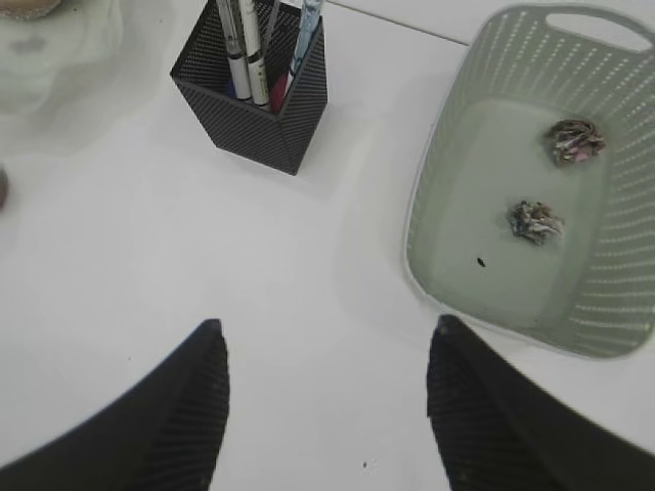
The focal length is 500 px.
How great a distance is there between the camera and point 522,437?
0.071 meters

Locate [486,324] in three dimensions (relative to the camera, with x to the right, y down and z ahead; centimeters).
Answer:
(9.1, 5.7, 29.2)

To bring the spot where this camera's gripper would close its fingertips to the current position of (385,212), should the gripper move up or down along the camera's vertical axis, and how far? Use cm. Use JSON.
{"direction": "up", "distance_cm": 3.6}

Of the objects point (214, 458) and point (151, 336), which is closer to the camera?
point (214, 458)

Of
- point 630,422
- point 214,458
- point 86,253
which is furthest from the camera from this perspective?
point 86,253

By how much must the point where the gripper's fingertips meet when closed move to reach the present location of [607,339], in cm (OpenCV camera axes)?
(16.6, 4.2, 17.9)

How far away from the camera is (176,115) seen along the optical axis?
0.411 meters

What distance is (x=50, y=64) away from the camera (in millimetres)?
428

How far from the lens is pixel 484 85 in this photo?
386 millimetres

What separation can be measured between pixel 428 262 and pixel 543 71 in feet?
0.530

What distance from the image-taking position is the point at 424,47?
0.415 metres

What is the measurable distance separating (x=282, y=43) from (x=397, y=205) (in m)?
0.144

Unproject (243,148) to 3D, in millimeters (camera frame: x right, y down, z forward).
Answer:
(-65, -58, 378)

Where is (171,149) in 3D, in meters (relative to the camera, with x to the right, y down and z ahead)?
(-0.126, -0.061, 0.404)

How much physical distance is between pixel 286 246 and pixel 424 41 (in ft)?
0.669

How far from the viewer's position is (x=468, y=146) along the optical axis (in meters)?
0.394

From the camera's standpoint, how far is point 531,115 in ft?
1.302

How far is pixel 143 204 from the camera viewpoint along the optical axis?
39.4 cm

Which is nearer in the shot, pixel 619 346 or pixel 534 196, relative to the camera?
pixel 619 346

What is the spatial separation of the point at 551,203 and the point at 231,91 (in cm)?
25.3

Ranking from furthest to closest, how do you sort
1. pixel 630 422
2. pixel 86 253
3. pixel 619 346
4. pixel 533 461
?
1. pixel 86 253
2. pixel 630 422
3. pixel 619 346
4. pixel 533 461

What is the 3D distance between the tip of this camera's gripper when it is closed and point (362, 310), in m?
0.253

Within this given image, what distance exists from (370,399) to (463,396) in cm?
27.7

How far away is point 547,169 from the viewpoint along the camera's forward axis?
0.387 metres

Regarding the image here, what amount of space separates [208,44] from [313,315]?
20.0cm

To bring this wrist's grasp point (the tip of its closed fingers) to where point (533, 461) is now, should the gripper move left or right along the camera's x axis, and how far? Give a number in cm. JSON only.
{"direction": "right", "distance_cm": 2.8}
